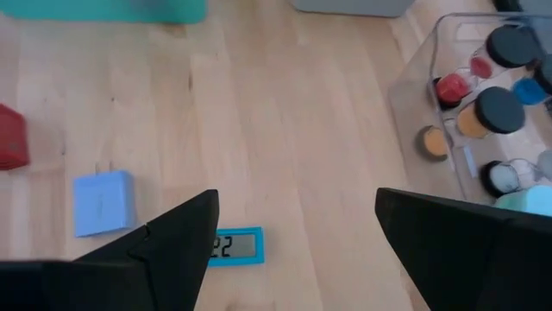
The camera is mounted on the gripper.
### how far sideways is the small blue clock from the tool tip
Left 50 millimeters

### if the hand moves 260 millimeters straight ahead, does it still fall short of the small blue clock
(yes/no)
No

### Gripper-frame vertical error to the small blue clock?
Down 126 millimeters

